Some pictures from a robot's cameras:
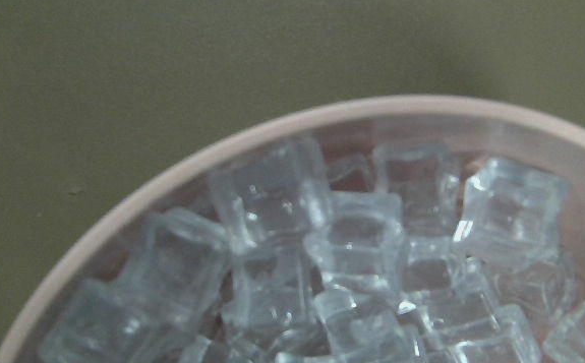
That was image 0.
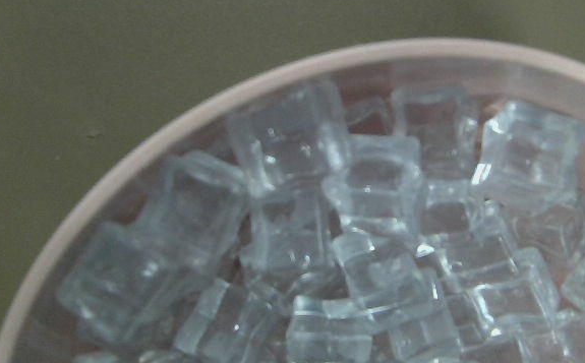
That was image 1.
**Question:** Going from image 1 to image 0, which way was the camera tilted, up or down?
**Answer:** up

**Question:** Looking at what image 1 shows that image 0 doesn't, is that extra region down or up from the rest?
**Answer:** down

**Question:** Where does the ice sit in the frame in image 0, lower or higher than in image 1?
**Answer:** lower

